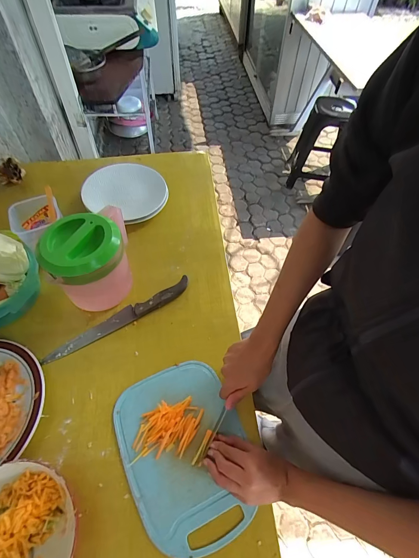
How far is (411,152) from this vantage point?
20.4cm

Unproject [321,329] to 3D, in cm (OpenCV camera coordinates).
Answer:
(14.3, 6.5, 37.9)

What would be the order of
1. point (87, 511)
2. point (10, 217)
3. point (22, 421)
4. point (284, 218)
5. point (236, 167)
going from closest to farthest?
1. point (87, 511)
2. point (22, 421)
3. point (10, 217)
4. point (284, 218)
5. point (236, 167)

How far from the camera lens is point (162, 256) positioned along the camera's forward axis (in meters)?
0.675

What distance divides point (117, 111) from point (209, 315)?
164.5 centimetres

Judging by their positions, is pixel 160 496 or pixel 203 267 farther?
pixel 203 267

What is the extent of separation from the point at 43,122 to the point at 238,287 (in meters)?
1.100

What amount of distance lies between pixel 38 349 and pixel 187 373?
11.33 inches

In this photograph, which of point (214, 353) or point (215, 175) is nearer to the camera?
point (214, 353)

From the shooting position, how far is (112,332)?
563mm

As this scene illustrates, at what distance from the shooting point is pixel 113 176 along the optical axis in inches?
30.85

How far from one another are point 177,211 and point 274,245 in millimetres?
1163

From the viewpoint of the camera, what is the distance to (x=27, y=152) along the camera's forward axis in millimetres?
1083

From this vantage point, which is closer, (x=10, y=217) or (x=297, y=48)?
(x=10, y=217)

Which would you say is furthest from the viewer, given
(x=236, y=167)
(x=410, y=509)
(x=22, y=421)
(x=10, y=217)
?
(x=236, y=167)

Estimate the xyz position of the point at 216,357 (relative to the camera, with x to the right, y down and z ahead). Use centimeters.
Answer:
(1.2, 14.3, 54.2)

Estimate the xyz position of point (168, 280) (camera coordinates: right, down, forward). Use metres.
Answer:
(-0.089, 0.002, 0.649)

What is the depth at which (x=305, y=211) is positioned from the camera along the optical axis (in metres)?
2.030

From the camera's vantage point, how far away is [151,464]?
1.450 feet

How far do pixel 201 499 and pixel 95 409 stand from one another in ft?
0.702

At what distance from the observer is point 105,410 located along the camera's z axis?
490mm

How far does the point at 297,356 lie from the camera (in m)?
0.396

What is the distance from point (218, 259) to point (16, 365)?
43.4cm
